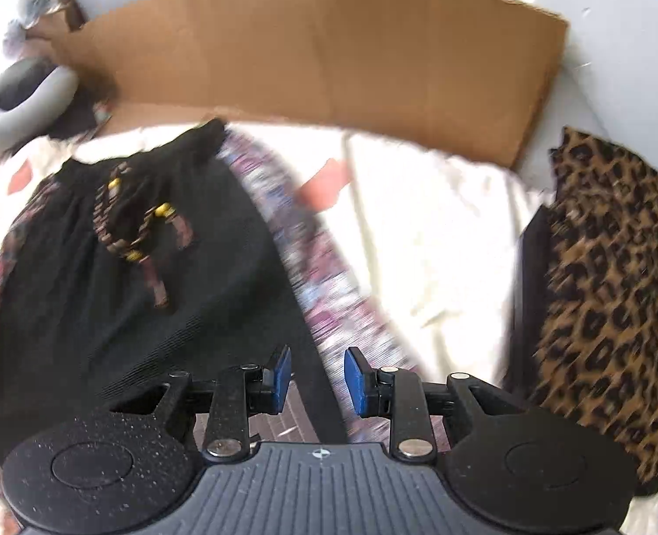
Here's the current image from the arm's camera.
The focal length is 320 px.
<question>Which is nearer in depth, the spot at (485, 135) or the spot at (74, 135)?</question>
<answer>spot at (485, 135)</answer>
<question>Estimate the camera's range to the spot at (272, 484). [centimeters] No need to be exact.</question>
<answer>5</answer>
<question>Assess if the spot at (282, 43) is at a larger distance from the camera than the spot at (464, 424). (yes/no)</question>
<answer>Yes</answer>
